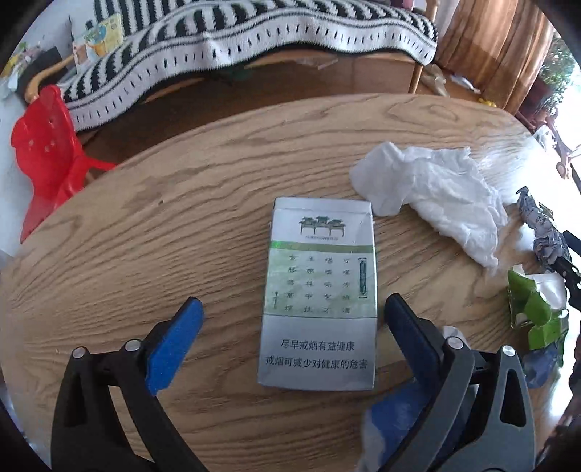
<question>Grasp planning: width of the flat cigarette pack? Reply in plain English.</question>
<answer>About 53 millimeters, judging by the image.</answer>
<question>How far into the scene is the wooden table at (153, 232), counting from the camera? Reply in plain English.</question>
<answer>About 132 millimeters from the camera.</answer>
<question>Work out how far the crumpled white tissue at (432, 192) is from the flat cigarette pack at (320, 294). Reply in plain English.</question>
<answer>About 92 millimeters, straight-line.</answer>
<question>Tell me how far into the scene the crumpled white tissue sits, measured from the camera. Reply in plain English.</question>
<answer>Maybe 115 millimeters.</answer>
